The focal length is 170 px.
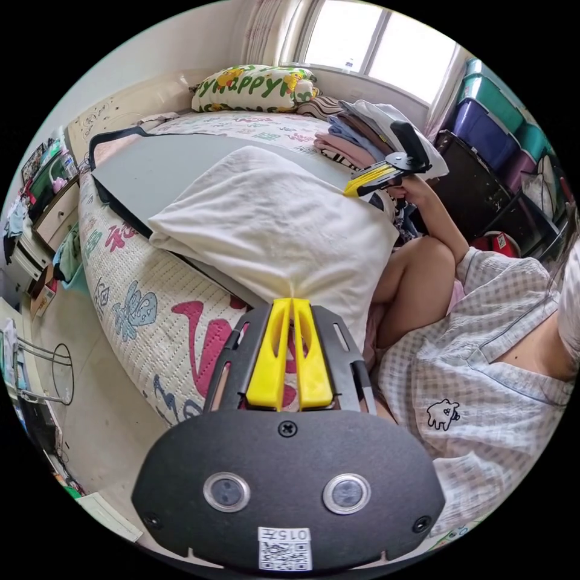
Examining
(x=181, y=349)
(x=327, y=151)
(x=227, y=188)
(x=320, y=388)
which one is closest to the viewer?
(x=320, y=388)

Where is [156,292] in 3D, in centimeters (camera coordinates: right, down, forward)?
(-19.0, -0.4, 19.4)

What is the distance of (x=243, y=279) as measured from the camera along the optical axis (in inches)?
7.54

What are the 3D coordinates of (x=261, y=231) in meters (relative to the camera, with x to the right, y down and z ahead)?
(-0.039, -0.081, 0.205)

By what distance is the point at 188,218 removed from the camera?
195 millimetres

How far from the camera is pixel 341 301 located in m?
0.213

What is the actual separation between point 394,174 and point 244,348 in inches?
14.66

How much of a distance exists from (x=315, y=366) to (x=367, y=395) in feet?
0.089

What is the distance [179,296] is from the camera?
197mm

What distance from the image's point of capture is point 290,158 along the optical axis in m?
0.390

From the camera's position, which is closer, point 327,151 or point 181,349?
point 181,349

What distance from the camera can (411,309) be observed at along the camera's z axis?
1.359 feet

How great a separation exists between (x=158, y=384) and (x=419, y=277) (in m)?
0.590

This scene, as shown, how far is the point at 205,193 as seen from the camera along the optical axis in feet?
0.698

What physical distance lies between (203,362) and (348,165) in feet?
2.165

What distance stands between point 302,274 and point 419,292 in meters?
0.388

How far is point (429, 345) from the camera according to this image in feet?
1.057

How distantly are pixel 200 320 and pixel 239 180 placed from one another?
0.214 meters

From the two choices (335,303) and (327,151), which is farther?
(327,151)

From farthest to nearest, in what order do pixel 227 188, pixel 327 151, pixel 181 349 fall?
pixel 327 151, pixel 227 188, pixel 181 349

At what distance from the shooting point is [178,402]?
0.148 metres

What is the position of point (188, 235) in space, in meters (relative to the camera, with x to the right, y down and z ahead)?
(-0.134, -0.078, 0.188)
